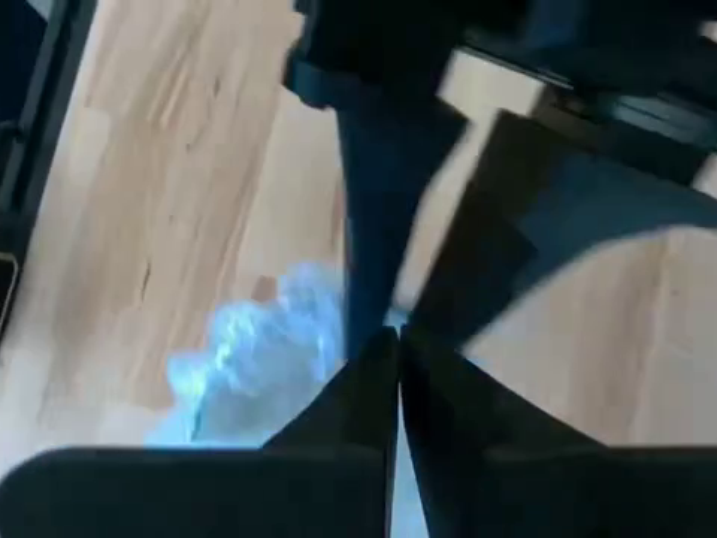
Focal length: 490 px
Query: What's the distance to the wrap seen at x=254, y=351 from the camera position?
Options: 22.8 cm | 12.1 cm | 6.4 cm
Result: 22.8 cm
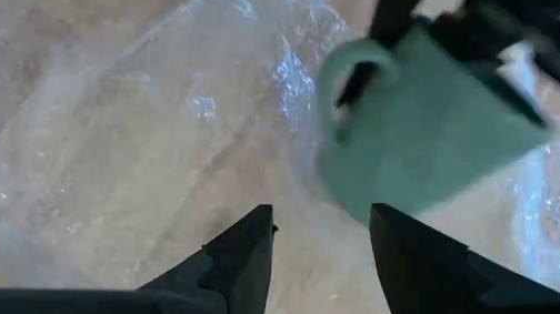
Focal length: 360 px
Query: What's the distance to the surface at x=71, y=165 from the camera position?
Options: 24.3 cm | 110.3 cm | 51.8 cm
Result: 24.3 cm
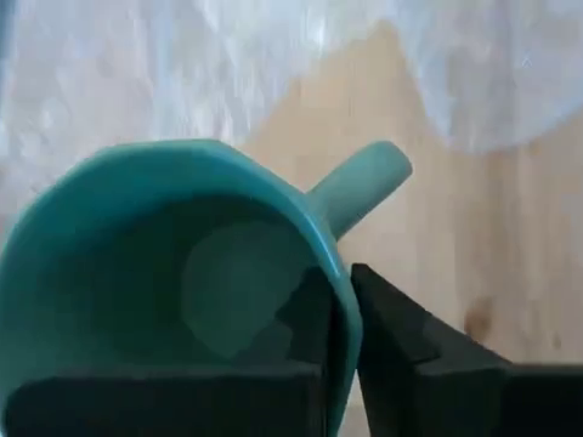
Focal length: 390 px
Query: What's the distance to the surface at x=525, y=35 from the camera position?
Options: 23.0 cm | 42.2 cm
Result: 23.0 cm
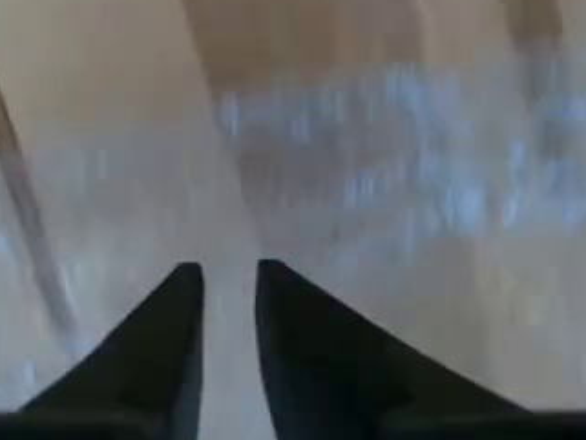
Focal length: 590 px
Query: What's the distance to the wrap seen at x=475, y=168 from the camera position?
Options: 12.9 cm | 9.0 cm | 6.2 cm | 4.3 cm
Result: 12.9 cm
